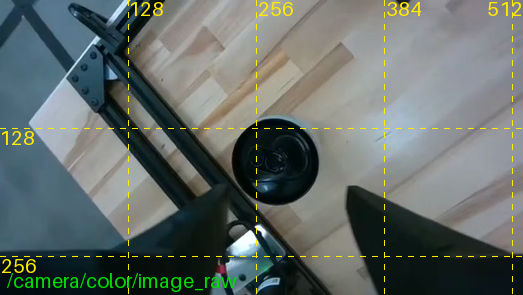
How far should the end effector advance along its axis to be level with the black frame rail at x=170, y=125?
0.220 m
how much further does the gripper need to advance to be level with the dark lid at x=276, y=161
0.055 m
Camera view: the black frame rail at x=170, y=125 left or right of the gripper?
left
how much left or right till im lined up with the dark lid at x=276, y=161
0.003 m left
